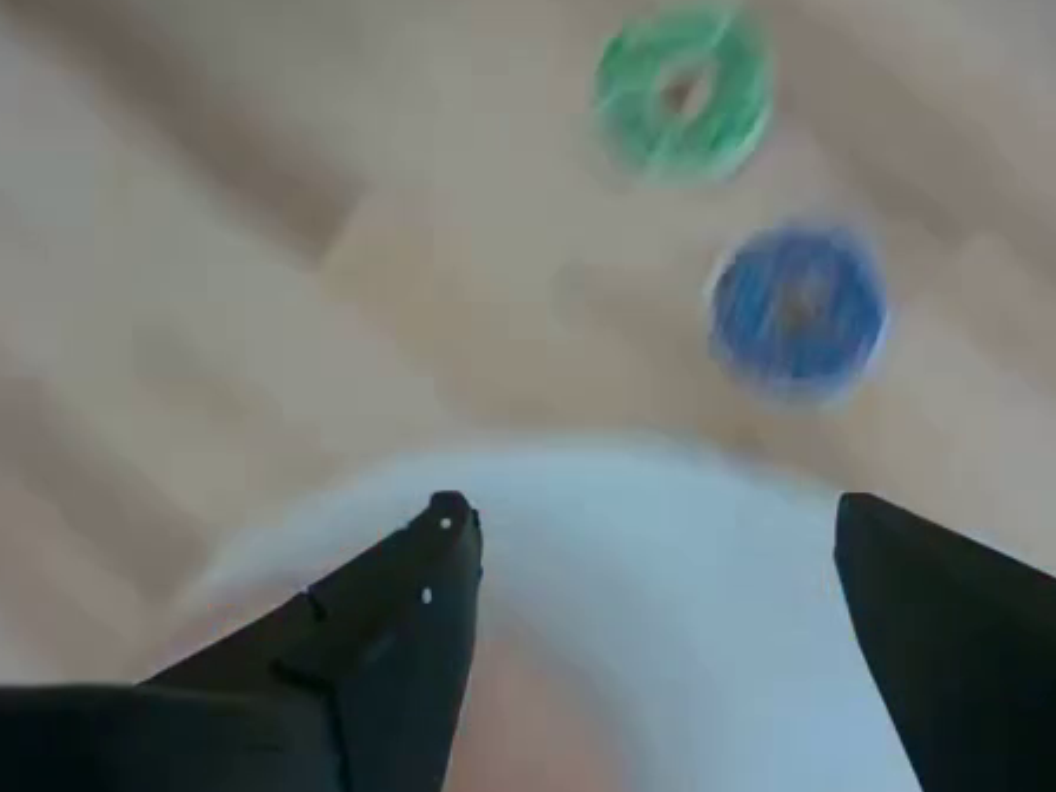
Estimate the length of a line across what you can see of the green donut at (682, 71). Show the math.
Real span: about 4.5 cm
Opposite edges: (597, 91), (769, 91)
Span in pixels = 769 - 597 = 172 px
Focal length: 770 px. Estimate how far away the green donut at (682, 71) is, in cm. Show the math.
Distance = focal length * real span / span in pixels = 770 * 4.5 / 172 = 20.1 cm
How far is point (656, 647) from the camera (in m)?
0.229
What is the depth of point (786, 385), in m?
0.208
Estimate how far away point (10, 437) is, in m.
0.261
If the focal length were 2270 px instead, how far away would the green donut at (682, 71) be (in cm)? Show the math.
Distance = focal length * real span / span in pixels = 2270 * 4.5 / 172 = 59.4 cm
